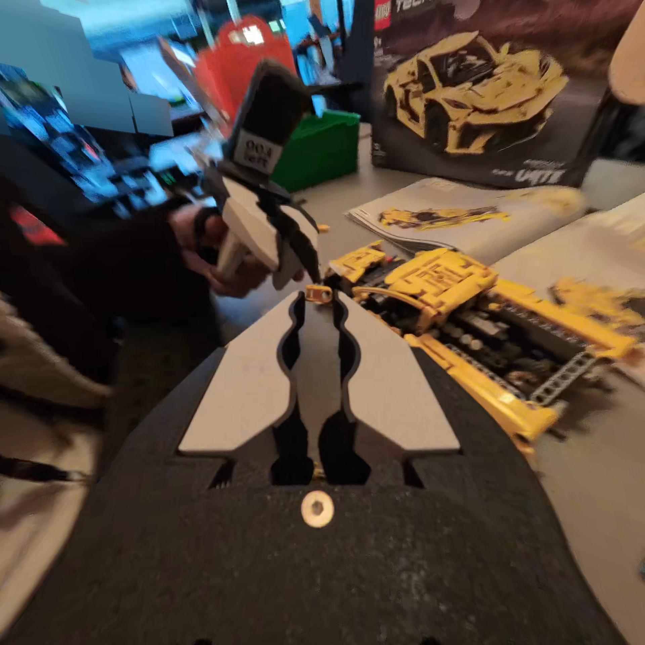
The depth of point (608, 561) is 137mm.
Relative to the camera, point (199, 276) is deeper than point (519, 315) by 131mm.
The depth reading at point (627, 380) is 196mm.
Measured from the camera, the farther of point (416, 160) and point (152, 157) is point (152, 157).
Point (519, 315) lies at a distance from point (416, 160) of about 456mm.
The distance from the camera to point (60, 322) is 241mm.
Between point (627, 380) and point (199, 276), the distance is 407mm.
